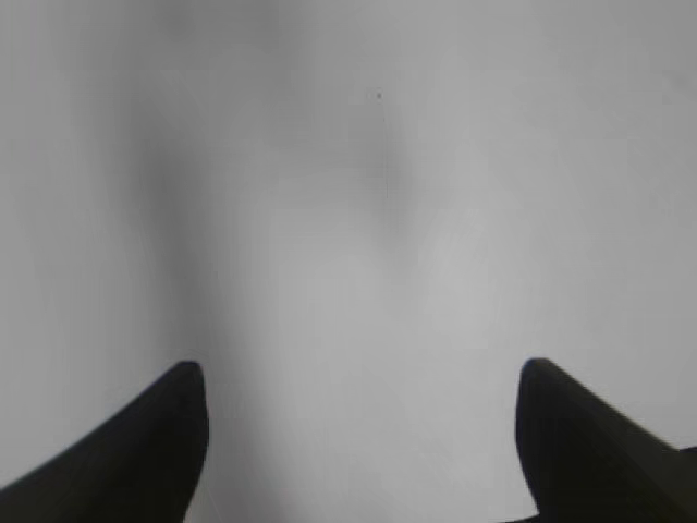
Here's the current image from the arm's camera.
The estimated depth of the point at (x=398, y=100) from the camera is 27.4 cm.
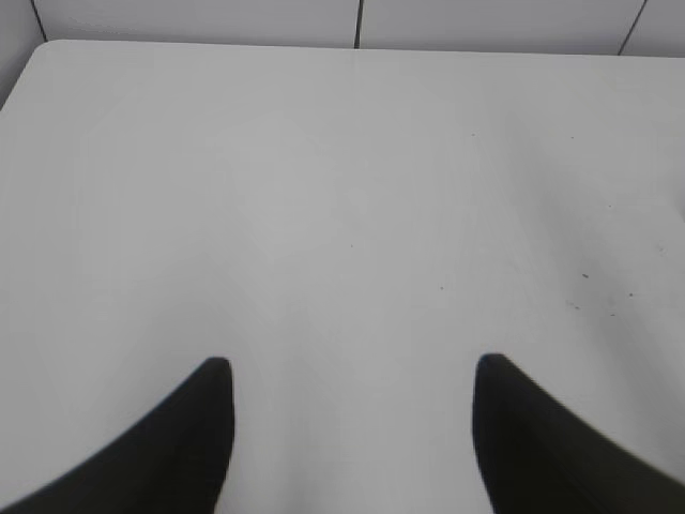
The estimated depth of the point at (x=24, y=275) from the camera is 40.4 cm.
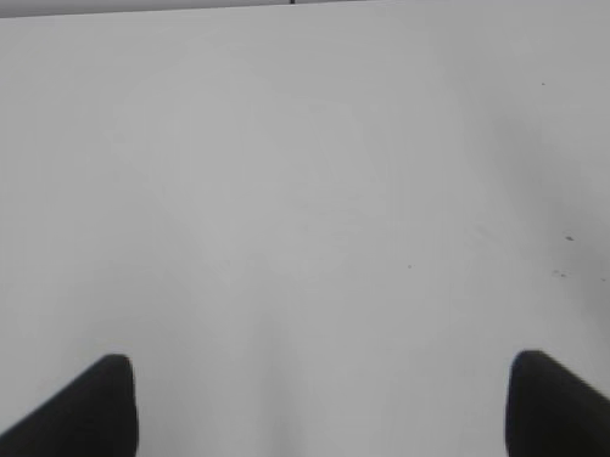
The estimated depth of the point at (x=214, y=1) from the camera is 67.5 cm.
